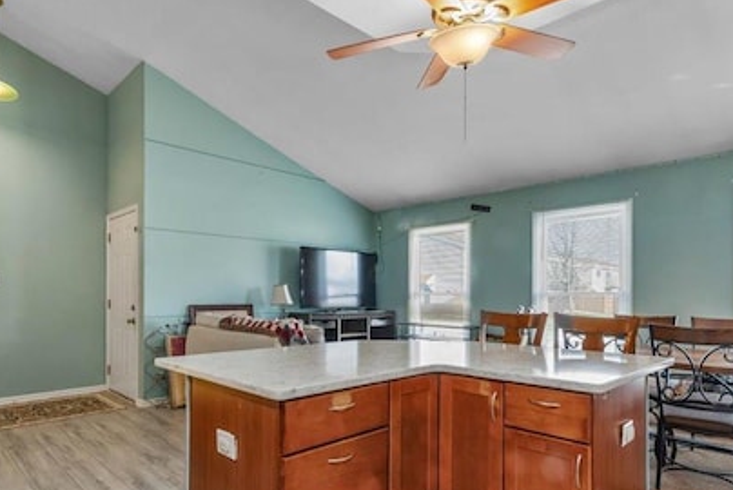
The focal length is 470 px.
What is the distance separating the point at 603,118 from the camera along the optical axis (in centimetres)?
431

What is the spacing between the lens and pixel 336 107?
5152 millimetres

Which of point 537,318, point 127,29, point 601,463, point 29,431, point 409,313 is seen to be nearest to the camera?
point 601,463

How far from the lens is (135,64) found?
5351mm

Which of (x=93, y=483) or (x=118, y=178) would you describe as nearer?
(x=93, y=483)

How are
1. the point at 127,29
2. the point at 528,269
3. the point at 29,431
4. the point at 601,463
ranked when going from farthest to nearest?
the point at 528,269 > the point at 127,29 > the point at 29,431 > the point at 601,463

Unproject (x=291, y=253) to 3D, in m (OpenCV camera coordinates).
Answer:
(-1.02, 0.15, 6.44)

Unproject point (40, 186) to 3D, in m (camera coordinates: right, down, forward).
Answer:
(-3.62, -0.62, 5.35)

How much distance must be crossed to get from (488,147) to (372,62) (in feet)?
5.33

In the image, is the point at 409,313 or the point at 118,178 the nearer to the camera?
the point at 118,178

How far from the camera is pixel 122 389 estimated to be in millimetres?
5200

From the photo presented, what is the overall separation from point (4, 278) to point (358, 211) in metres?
4.51

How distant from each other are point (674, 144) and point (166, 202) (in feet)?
16.8

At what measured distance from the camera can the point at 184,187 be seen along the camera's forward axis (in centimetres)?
541

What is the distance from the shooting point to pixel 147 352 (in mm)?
4857

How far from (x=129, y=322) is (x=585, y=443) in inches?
195

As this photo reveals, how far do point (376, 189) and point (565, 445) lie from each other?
5.52 meters

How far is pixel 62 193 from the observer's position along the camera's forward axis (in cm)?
551

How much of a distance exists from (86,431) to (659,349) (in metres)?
4.63

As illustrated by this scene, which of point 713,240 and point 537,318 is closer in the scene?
point 537,318

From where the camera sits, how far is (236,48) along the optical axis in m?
4.69

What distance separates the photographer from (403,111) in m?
4.92

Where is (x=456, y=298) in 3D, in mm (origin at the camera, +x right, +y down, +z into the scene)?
(1267, 778, 6473)
